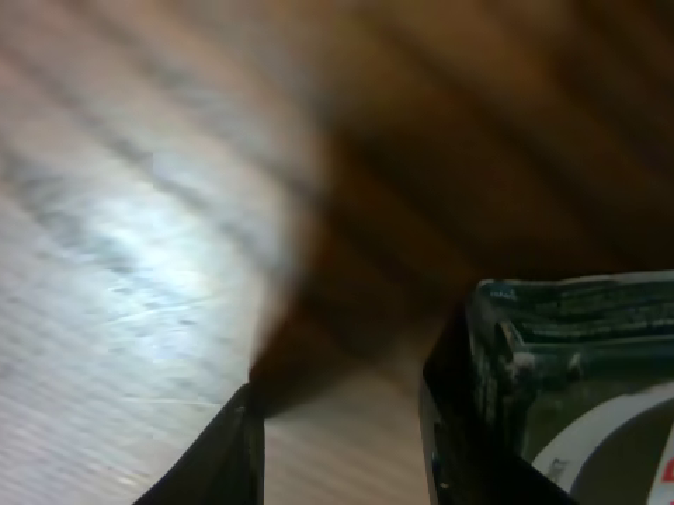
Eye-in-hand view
The z-distance from the camera to the spot at [41, 93] is 2.8 in.
The z-distance from the camera to the spot at [573, 59] is 2.7 in.
In camera coordinates, the spot at [114, 378] has a depth of 3.8 in.
The spot at [93, 302] and the spot at [114, 378] are 0.7 in apart.
The Euclidean distance from the spot at [573, 59] to the spot at [41, 93] measures 3.3 in.
From the lens, the spot at [93, 302] is about 3.5 in away.
